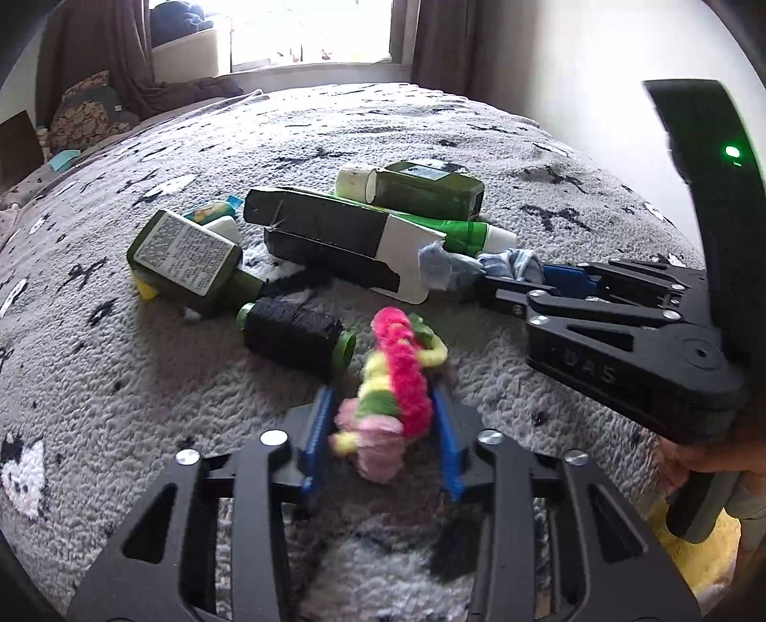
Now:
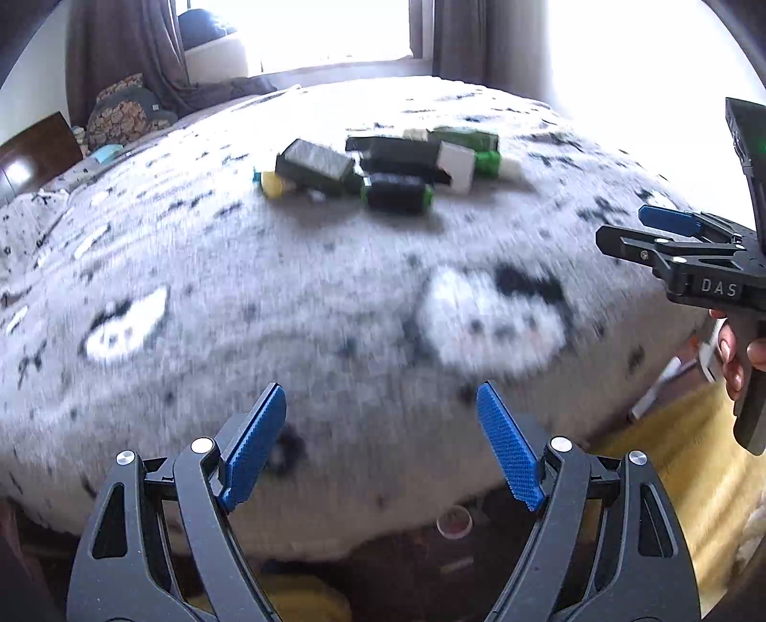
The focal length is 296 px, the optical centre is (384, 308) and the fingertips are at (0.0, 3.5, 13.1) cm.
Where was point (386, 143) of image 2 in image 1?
[301, 208]
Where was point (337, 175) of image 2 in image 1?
[204, 288]
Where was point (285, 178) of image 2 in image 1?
[145, 283]
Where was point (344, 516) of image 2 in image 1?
out of view
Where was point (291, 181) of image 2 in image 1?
[154, 287]
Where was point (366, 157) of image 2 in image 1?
[272, 230]
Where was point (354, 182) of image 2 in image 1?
[241, 289]
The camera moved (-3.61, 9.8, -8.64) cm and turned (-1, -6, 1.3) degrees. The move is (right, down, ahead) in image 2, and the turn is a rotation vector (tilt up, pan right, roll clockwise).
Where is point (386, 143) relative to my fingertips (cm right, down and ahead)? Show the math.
In image 1: (301, 208)
Lens distortion: too large to triangulate
Depth by eye ~ 25.3 cm
Right of the camera ~ 0.2 cm
Down from the camera ~ -15.8 cm
Offset = (right, down, depth) - fingertips = (0.2, -15.8, 25.3) - (0.0, 3.5, 13.1) = (0.2, -19.3, 12.2) cm
Would closing now pinch that exact spot? no
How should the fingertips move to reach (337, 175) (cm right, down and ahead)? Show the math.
In image 1: (204, 288)
Lens distortion: too large to triangulate
Depth by eye ~ 22.1 cm
Right of the camera ~ -3.8 cm
Down from the camera ~ -10.8 cm
Offset = (right, down, depth) - fingertips = (-3.8, -10.8, 22.1) - (0.0, 3.5, 13.1) = (-3.8, -14.3, 9.0) cm
Would closing now pinch that exact spot? no
